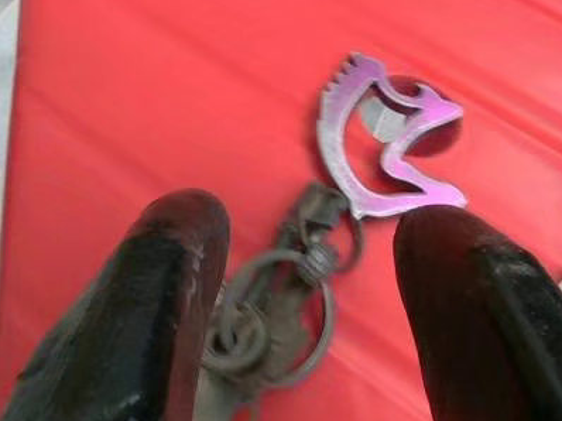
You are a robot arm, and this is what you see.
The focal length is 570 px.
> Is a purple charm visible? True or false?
True
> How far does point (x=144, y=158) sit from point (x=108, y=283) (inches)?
4.5
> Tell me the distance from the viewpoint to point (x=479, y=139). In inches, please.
7.0
